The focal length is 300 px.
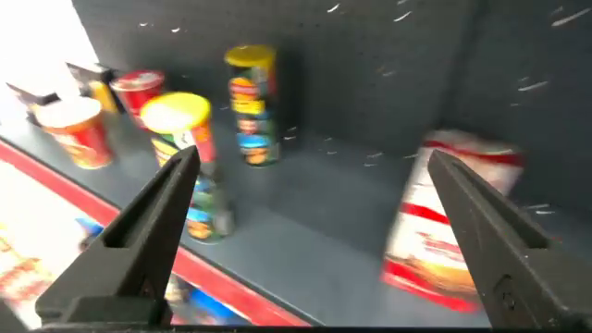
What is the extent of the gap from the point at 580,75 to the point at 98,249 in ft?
1.447

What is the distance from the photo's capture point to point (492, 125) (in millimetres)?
388

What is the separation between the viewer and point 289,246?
1.409ft

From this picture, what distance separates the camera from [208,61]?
648 mm

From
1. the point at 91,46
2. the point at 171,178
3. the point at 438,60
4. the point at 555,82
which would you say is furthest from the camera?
the point at 91,46

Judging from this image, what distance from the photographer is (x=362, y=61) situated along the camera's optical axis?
0.447 metres

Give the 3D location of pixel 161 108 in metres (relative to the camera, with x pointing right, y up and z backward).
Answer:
(-0.145, 0.065, -0.333)

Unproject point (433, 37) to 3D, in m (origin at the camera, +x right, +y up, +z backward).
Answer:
(0.177, 0.164, -0.375)

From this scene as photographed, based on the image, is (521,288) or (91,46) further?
(91,46)

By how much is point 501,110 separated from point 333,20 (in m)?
0.257

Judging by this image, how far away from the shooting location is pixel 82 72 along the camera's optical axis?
65.4 cm

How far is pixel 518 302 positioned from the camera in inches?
2.85

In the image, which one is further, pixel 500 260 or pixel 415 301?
pixel 415 301

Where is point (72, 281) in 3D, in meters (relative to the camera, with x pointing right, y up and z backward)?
(-0.048, -0.025, -0.066)

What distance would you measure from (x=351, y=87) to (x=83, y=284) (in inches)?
18.25

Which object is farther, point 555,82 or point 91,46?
point 91,46

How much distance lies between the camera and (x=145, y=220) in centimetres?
8.8

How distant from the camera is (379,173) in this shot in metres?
0.529

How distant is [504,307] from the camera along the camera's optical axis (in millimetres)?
78

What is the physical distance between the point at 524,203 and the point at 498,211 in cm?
43.1

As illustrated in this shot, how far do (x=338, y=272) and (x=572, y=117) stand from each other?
1.079 ft

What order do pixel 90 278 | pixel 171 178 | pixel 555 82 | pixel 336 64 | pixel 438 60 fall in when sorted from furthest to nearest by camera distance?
pixel 336 64 → pixel 438 60 → pixel 555 82 → pixel 171 178 → pixel 90 278

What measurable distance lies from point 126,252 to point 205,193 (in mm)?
313
